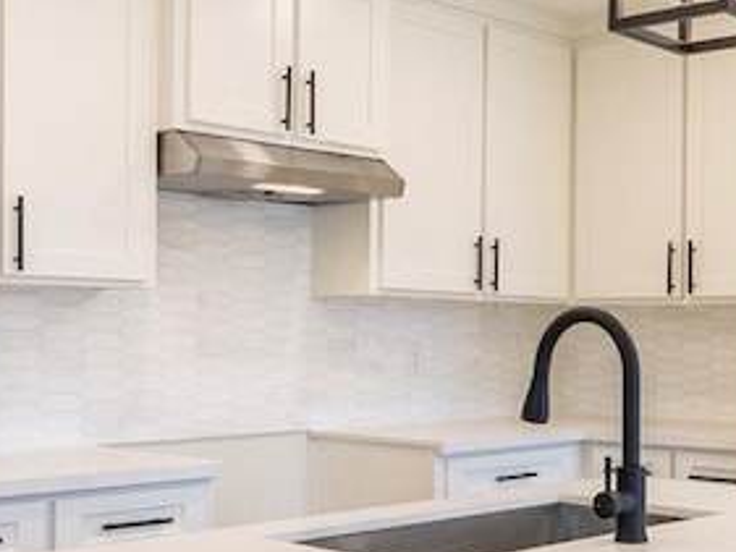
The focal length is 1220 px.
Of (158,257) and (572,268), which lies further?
(572,268)

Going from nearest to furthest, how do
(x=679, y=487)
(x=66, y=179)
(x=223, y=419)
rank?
(x=679, y=487) < (x=66, y=179) < (x=223, y=419)

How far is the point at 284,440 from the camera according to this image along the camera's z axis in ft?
13.3

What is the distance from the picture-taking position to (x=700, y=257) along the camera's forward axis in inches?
164

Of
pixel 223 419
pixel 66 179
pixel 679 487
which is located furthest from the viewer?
pixel 223 419

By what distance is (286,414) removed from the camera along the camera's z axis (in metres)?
4.08

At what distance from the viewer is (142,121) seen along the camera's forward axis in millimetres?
3429

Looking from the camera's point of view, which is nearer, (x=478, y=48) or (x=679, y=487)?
(x=679, y=487)

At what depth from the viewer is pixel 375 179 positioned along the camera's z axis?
377 cm

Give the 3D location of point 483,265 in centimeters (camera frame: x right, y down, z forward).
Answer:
(41, -4, 431)

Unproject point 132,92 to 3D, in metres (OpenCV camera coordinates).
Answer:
(-0.62, -0.49, 3.41)

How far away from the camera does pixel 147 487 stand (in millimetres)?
3024

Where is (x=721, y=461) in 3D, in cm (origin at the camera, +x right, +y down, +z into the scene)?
(113, 60, 381)

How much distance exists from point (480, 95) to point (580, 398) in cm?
131

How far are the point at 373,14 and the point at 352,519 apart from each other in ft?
7.27

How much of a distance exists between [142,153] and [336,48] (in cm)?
73

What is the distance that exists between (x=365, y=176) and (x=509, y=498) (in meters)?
1.67

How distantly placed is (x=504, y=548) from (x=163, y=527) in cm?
113

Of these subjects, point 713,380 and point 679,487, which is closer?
point 679,487

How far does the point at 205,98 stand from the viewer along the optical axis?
347cm

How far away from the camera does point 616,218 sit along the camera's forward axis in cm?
445

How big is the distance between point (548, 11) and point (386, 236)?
46.1 inches

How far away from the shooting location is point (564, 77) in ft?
15.3
